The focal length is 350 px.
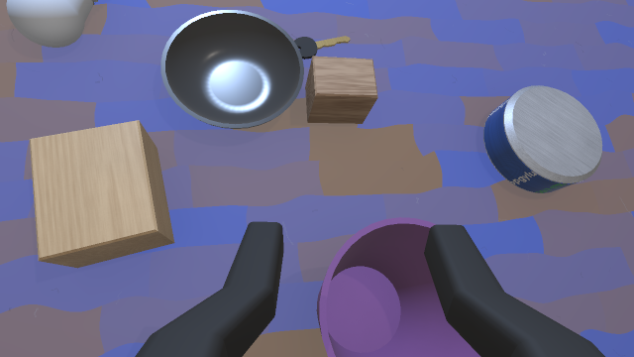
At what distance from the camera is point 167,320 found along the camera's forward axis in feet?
0.715

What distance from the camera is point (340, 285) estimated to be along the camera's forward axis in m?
0.238

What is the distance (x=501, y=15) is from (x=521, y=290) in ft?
0.875

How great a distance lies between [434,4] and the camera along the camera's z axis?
0.344 meters

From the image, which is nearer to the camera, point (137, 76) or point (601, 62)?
point (137, 76)

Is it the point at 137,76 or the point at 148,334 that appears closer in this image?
the point at 148,334

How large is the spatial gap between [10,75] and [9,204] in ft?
0.320

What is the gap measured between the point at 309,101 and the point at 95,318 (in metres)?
0.200

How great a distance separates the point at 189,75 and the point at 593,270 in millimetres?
350

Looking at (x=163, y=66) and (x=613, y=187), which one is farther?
(x=613, y=187)

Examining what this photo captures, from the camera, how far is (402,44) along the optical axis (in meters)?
0.321

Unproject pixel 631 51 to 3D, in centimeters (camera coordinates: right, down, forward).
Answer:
(33.1, -13.4, 36.8)

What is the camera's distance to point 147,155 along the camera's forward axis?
0.693 feet

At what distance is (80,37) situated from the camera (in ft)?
0.889

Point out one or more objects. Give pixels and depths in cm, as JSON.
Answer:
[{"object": "key", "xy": [313, 46], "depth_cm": 30.0}, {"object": "bowl", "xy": [232, 68], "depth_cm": 27.9}, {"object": "can", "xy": [543, 140], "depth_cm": 26.7}, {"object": "block", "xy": [340, 89], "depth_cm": 24.4}, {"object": "cup", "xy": [385, 297], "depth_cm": 24.0}]

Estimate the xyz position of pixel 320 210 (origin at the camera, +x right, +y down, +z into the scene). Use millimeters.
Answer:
(3, 24, 257)

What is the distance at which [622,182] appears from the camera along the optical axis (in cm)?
31.0

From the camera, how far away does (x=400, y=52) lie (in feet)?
1.042
